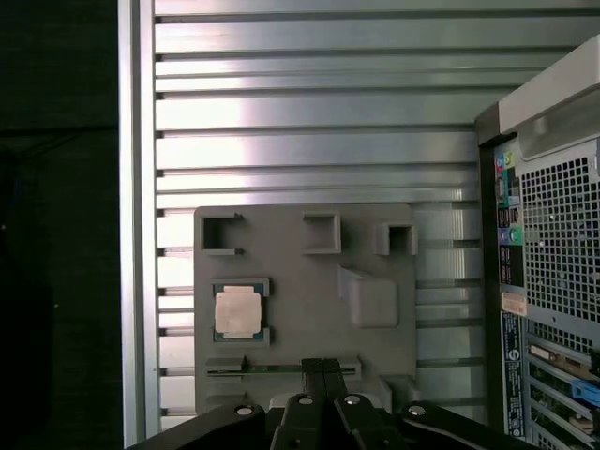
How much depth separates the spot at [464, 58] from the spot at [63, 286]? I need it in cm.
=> About 82.2 centimeters.
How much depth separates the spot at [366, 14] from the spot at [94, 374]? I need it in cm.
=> About 80.8 centimeters.
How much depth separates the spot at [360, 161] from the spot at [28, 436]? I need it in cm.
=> About 80.2 centimeters.
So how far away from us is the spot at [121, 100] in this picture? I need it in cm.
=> About 37.7 centimeters.
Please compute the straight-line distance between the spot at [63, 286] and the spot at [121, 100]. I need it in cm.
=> About 106.3 centimeters.
